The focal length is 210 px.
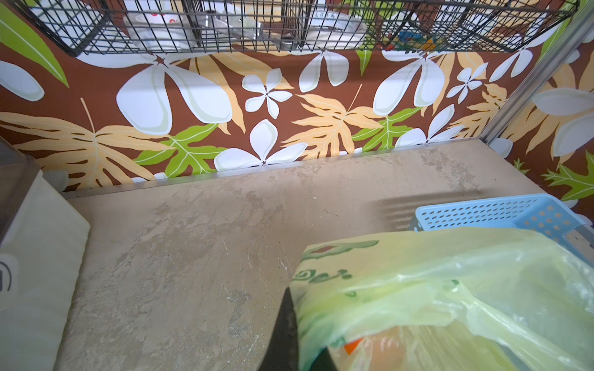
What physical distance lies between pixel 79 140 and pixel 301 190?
1.391 ft

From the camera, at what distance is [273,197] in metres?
0.446

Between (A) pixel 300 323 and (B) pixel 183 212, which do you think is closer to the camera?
(A) pixel 300 323

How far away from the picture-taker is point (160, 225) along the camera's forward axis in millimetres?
385

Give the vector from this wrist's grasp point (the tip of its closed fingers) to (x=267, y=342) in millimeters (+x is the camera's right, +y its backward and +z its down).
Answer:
(-39, -192, 156)

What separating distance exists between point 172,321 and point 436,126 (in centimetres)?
74.0

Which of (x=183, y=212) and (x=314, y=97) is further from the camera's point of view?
(x=314, y=97)

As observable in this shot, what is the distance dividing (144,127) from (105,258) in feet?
0.730

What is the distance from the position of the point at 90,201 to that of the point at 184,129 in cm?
22.4

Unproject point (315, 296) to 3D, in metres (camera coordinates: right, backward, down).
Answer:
(0.008, -0.083, 0.042)

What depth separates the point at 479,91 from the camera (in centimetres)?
55.3

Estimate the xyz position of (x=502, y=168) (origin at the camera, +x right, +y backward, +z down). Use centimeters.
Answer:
(56.3, -56.5, -3.9)

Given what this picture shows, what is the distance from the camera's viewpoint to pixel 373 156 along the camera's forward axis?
55.7 cm

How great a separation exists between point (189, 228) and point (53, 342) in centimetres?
19.5

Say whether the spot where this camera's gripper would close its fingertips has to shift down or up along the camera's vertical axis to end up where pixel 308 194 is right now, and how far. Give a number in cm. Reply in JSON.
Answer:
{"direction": "up", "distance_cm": 2.7}

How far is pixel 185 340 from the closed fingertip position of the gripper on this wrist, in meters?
0.282

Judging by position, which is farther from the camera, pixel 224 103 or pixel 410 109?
pixel 410 109

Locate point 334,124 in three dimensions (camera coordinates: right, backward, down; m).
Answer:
(0.095, -0.504, -0.133)

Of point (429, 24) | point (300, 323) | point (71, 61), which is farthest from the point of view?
point (429, 24)

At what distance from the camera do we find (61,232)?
29.5 centimetres

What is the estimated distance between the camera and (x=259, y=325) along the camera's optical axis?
29.9 centimetres

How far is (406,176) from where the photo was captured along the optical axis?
516 mm

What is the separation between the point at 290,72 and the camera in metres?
0.390

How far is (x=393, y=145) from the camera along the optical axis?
0.613 meters

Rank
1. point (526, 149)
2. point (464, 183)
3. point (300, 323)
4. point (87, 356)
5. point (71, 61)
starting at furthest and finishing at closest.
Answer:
1. point (526, 149)
2. point (464, 183)
3. point (71, 61)
4. point (87, 356)
5. point (300, 323)

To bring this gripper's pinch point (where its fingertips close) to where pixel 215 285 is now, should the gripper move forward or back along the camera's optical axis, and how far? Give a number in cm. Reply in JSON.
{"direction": "forward", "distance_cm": 23.3}

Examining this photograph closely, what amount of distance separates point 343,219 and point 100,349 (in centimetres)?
40.5
